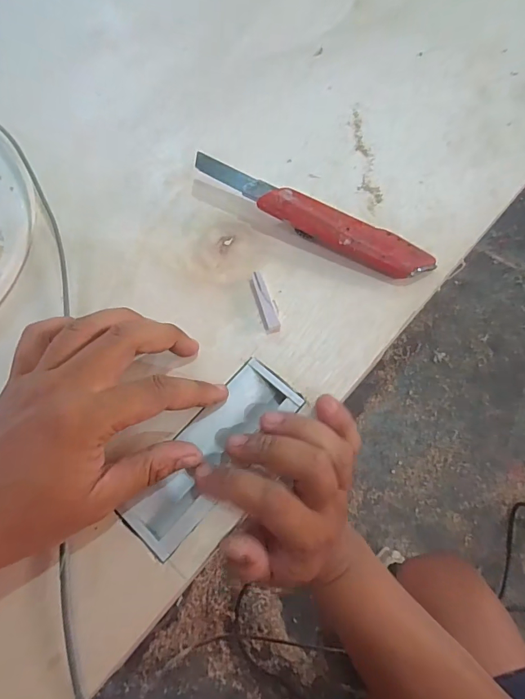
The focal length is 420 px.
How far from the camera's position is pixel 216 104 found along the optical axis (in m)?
0.40

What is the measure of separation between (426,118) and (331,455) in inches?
12.38

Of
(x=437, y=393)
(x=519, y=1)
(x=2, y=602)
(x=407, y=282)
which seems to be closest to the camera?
(x=2, y=602)

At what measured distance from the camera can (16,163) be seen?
14.05 inches

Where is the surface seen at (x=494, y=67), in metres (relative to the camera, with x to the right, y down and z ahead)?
(0.220, -0.267, 0.400)

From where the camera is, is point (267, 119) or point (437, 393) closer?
point (267, 119)

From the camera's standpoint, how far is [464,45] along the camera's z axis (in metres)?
0.41

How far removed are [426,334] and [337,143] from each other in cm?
62.9

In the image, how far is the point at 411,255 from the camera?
30.5cm

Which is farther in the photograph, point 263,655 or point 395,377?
point 395,377

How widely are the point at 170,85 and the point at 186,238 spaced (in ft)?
0.62

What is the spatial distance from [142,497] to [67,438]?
75mm

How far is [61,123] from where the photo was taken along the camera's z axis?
39.6 cm

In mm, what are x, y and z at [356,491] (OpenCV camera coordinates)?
(174, 263, 783)

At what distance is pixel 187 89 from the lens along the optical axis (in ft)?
1.33

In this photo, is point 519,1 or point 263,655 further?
point 263,655

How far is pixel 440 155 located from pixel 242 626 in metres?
0.74

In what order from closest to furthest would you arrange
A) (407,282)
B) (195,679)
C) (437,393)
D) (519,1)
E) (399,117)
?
(407,282) < (399,117) < (519,1) < (195,679) < (437,393)

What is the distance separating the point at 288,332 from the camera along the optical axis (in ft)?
0.98

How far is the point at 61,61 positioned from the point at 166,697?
34.87 inches

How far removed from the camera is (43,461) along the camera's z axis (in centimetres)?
20.1

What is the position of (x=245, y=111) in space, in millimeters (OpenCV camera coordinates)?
(-16, -220, 390)

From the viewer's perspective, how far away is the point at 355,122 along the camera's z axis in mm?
377
